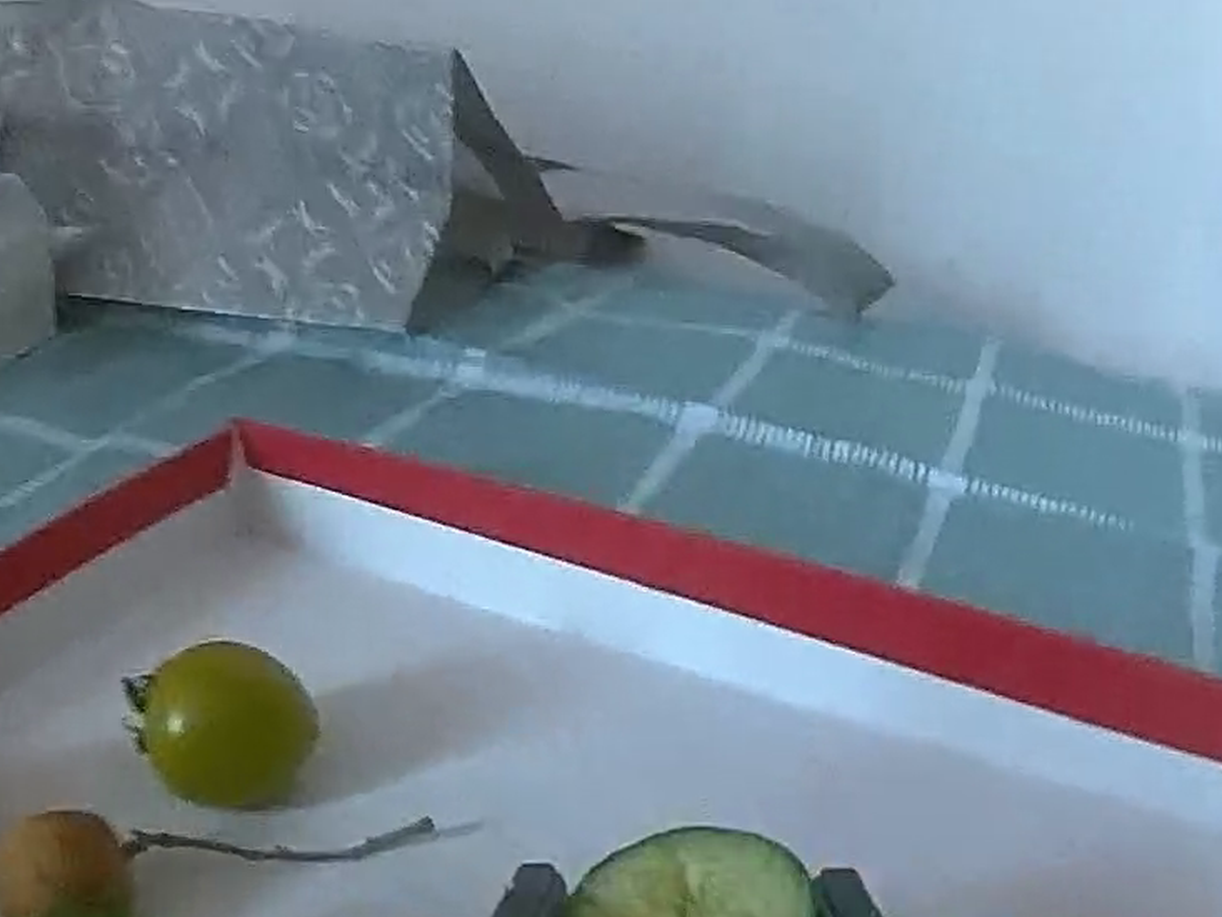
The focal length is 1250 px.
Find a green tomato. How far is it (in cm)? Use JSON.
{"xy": [225, 726], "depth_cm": 23.2}
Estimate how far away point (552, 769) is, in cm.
27.1
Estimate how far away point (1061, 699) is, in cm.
27.6
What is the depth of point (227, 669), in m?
0.237
